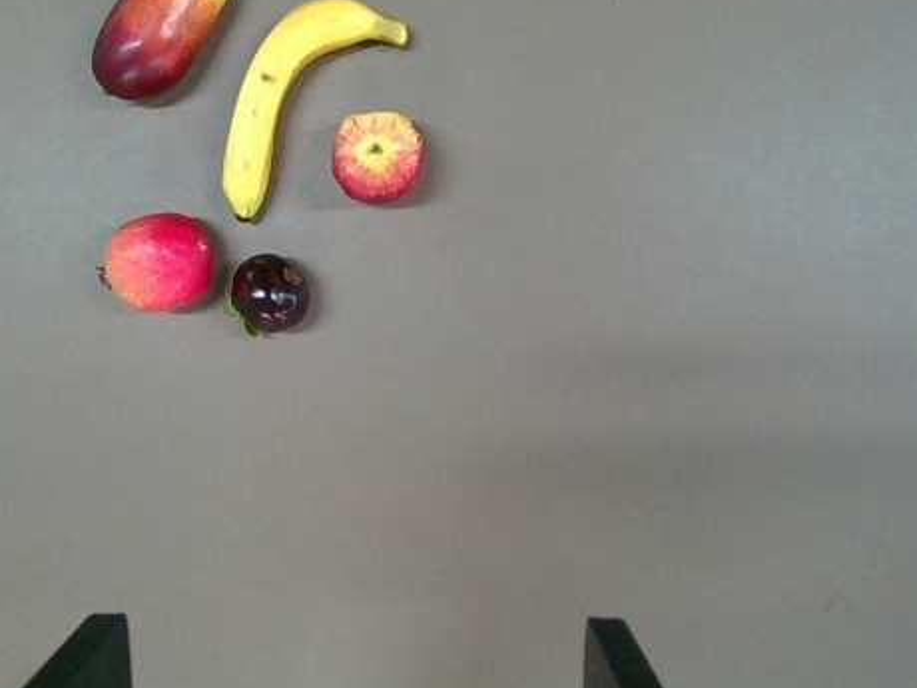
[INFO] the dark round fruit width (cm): 5.8
